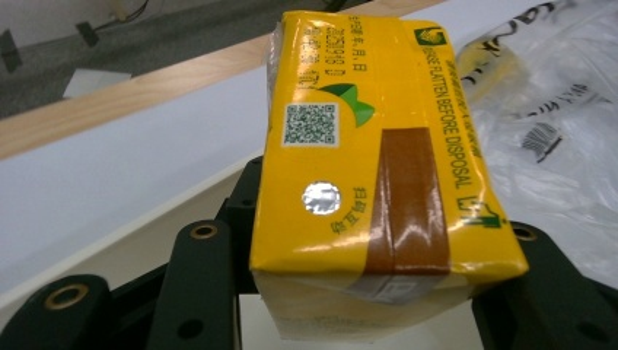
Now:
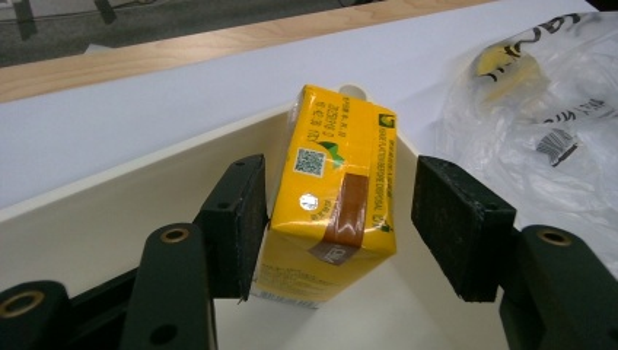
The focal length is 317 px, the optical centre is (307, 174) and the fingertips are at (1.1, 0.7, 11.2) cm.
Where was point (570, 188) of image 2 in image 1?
[556, 186]
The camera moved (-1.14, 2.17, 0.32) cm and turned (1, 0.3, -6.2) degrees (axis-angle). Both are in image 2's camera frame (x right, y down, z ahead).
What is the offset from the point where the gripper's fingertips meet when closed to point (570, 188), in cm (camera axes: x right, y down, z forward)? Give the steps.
Match in image 1: (556, 186)
Lens distortion: small
Without the rotation = (556, 186) rotated by (-1, -0.3, 6.2) degrees = (551, 218)
Disparity in y = 218 - 188 = 30 px
Pixels from centre = 218 - 174 = 44 px
Depth = (focal length * move down - pixels from centre * move ahead) / disparity = (317 * 2.17 - 44 * 0.32) / 30 = (687.89 - 14.08) / 30 = 673.81 / 30 = 22.5 cm
Right of the camera ≈ 18.9 cm
Down from the camera ≈ 1.0 cm
Offset = (right, down, depth) - fingertips = (18.9, 1.0, 22.5) - (1.1, 0.7, 11.2) = (17.8, 0.3, 11.3) cm
Is that point where the fingertips would close? no
